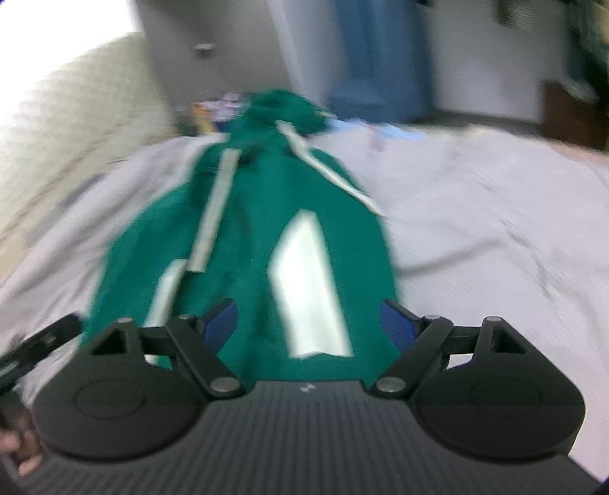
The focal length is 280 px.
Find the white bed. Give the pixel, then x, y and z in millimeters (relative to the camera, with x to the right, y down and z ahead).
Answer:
[475,213], at (190, -32, 282)

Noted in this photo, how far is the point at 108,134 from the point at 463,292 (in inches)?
44.33

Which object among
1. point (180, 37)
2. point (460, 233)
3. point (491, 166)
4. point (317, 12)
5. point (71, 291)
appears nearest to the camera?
point (460, 233)

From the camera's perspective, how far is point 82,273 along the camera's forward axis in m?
0.456

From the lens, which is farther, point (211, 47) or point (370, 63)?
point (370, 63)

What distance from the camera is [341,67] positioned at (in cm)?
159.2

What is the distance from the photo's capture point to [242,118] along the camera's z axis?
588mm

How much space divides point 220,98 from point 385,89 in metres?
0.832

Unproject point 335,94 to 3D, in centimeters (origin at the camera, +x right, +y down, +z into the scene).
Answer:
(14.2, -80.4, 139.3)

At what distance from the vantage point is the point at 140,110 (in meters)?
0.885

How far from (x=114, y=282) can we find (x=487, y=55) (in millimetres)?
2185

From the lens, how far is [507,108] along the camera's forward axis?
4.906ft

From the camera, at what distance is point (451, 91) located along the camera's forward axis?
162.5cm

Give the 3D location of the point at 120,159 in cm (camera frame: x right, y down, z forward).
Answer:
(-71.1, -30.7, 85.3)

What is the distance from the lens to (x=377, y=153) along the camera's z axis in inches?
17.14

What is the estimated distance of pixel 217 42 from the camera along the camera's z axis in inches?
43.97

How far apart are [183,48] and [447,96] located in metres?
1.727

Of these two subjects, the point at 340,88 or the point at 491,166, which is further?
the point at 340,88
